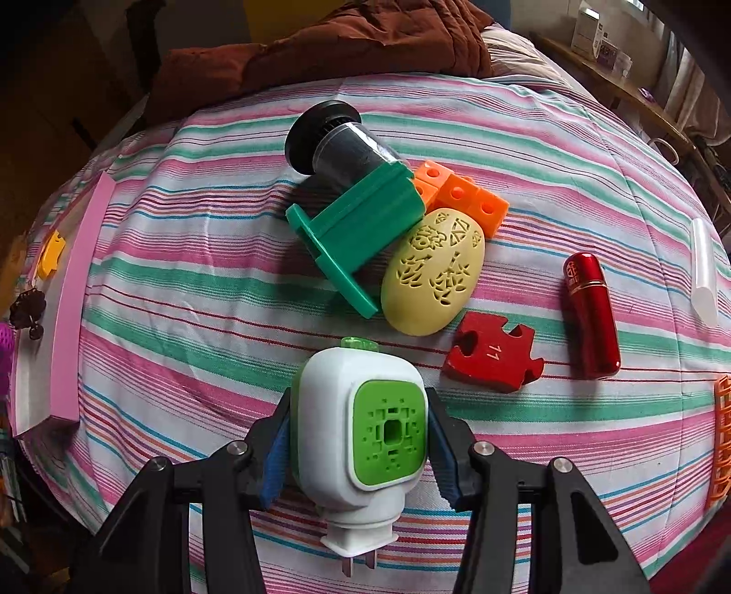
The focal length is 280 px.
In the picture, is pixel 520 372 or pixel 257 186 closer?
pixel 520 372

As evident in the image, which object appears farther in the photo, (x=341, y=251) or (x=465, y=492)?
(x=341, y=251)

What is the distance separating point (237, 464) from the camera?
0.218ft

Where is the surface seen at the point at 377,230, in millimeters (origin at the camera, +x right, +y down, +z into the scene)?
(8, -40, 121)

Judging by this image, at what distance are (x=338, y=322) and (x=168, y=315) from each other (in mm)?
110

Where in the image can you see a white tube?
(704, 270)

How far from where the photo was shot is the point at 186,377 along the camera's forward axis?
132mm

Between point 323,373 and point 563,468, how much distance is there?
8.2 cm

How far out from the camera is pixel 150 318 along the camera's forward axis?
0.148 metres

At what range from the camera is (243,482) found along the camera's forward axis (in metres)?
0.062

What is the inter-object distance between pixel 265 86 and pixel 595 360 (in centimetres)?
40.5

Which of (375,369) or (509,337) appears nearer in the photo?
(375,369)

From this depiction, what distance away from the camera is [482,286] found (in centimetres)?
14.1

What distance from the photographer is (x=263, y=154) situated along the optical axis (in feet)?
0.639

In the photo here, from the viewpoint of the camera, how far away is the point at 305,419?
0.274 ft

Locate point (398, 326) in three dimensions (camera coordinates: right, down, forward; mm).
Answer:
(17, 3, 120)

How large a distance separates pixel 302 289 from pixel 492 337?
98mm

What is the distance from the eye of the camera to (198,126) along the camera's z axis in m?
0.224

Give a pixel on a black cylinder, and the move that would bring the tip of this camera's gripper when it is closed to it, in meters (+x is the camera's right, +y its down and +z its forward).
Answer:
(338, 142), offset (-0.013, -0.135, 0.004)
